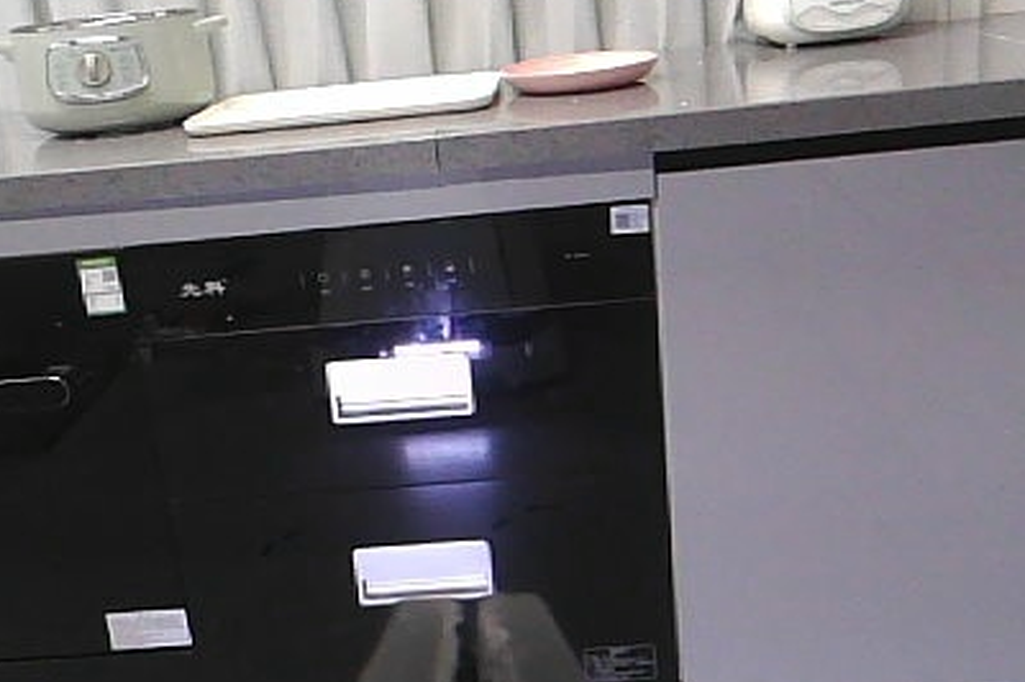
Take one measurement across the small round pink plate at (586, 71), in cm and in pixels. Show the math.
Actual size ≈ 17.6 cm
Opposite edges: (506, 78), (651, 66)
Size in the image = √((651 - 506)² + (78 - 66)²) = 145 px
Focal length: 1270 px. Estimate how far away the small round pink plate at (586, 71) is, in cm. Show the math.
Depth = focal length · actual size / size in the image = 1270 · 17.6 / 145 = 154.2 cm
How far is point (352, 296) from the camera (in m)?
1.406
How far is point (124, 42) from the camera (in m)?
1.540
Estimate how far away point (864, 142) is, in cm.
131.2
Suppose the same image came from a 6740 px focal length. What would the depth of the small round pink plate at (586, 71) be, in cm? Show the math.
Depth = focal length · actual size / size in the image = 6740 · 17.6 / 145 = 818.1 cm
